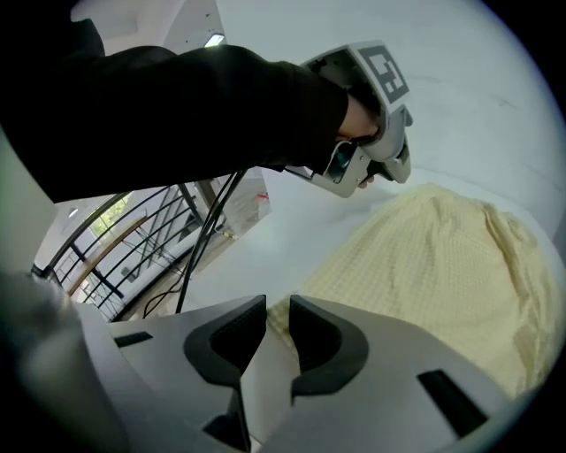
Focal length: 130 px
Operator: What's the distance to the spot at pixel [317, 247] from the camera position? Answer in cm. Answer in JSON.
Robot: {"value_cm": 16.9}
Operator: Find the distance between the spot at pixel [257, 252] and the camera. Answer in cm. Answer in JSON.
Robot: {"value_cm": 18.7}
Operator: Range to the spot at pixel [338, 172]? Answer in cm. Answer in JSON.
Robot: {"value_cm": 12.8}
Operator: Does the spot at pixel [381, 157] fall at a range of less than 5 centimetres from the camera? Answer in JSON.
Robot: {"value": false}
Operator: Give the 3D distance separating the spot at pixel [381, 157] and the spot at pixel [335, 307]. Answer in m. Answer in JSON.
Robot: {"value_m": 0.143}
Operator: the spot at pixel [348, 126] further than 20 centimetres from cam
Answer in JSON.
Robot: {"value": false}
